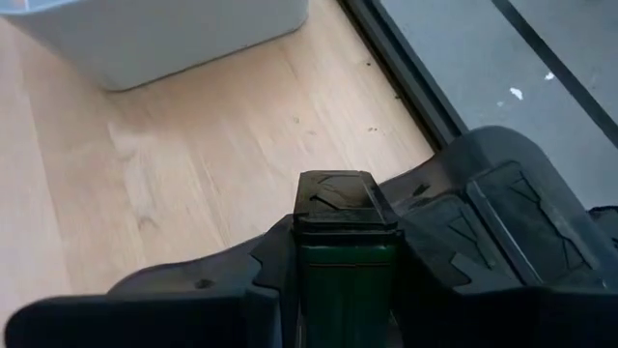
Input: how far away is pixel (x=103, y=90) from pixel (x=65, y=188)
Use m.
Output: Around 0.08 m, point to point.
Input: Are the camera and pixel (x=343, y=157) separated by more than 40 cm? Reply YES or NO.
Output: NO
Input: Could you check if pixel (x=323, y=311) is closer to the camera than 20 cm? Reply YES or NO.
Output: YES
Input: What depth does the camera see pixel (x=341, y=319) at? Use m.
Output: Pixel (x=341, y=319) sits about 0.09 m away.
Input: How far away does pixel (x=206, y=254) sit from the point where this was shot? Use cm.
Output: Depth: 20 cm.
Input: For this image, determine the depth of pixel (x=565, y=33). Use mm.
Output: Depth: 1329 mm.
